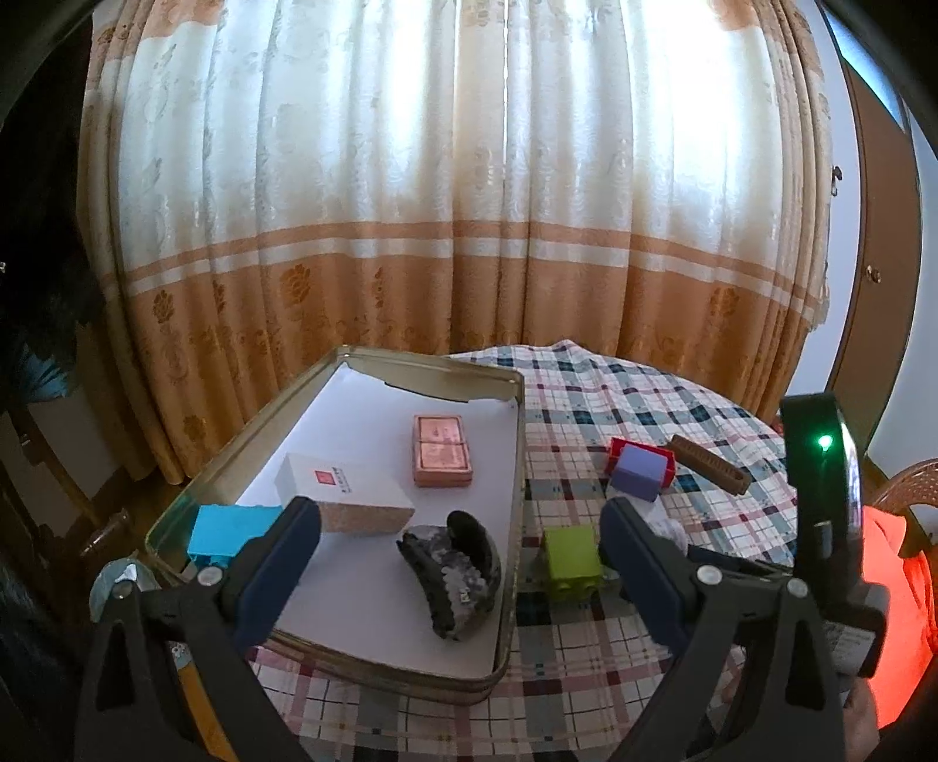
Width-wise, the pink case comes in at 43 millimeters.
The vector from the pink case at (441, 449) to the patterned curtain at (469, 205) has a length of 475 millimeters.
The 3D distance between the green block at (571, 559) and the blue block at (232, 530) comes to 197 millimeters.
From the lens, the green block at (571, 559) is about 187 millimeters away.
